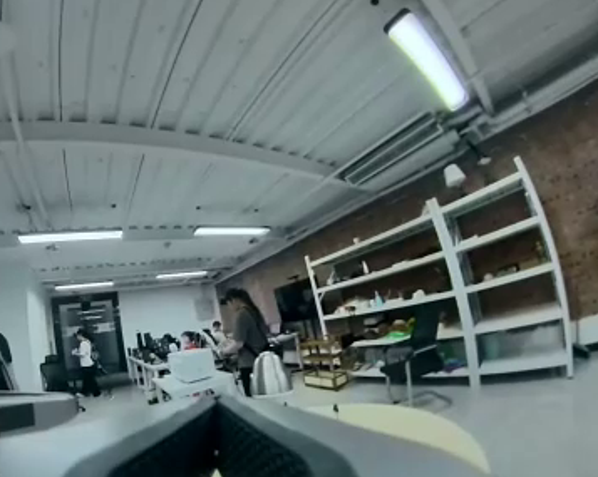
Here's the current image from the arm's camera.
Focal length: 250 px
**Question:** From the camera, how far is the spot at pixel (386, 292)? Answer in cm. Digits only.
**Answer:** 362

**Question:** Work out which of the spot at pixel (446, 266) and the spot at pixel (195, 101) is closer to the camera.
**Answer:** spot at pixel (195, 101)

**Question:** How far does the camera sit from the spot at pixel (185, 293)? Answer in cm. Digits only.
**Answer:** 515

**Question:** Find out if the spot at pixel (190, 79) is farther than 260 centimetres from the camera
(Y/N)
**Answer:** N

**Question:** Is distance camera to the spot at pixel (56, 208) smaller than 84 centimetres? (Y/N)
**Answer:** N

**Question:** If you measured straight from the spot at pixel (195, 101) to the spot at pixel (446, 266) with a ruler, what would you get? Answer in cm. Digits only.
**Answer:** 318

